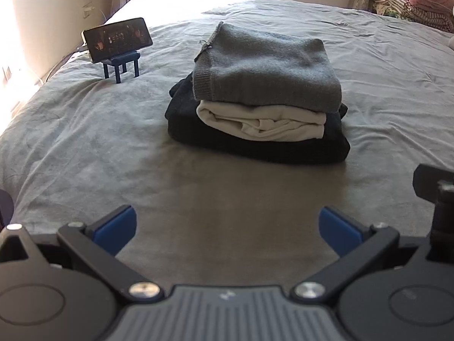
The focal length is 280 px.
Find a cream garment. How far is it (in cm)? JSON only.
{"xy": [260, 124], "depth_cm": 36.9}
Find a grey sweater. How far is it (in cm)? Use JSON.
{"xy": [264, 69], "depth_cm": 35.5}
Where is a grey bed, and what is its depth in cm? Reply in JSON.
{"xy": [268, 214], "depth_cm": 33.0}
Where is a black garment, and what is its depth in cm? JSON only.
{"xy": [256, 145], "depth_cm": 38.6}
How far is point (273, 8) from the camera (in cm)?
109.4
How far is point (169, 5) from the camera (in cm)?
101.5
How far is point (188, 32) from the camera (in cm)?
80.1
